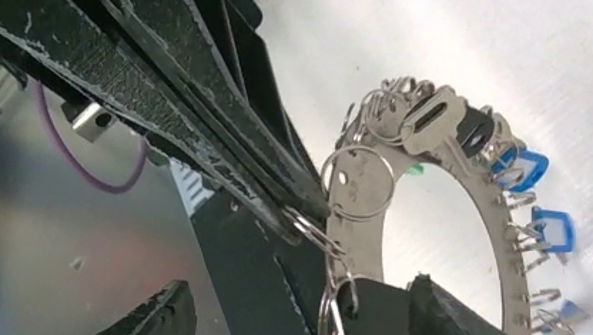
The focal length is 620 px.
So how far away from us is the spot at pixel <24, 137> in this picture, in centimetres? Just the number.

74.3

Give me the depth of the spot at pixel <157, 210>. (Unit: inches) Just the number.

22.3

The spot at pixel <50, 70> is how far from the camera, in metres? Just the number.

0.165

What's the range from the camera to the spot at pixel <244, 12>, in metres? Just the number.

0.212

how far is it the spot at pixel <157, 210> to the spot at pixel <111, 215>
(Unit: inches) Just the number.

2.6

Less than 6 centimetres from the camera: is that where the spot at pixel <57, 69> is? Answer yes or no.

no

